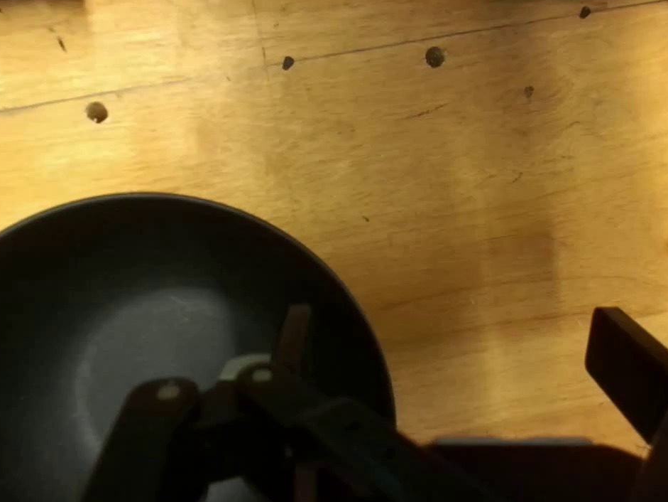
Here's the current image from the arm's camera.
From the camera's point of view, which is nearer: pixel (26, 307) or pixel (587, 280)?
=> Pixel (26, 307)
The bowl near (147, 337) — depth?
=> Approximately 24.2cm
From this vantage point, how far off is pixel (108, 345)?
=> Approximately 24.0cm
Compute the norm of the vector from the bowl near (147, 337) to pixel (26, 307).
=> Approximately 5.1cm
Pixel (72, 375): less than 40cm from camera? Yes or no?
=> Yes
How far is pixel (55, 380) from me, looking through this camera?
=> Approximately 23.2cm
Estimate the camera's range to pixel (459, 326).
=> Approximately 25.1cm
